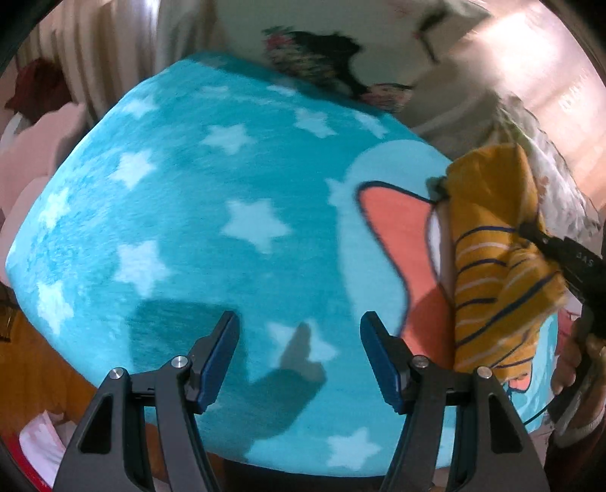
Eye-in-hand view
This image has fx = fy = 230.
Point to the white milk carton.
no white milk carton in view

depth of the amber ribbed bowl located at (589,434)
no amber ribbed bowl in this image

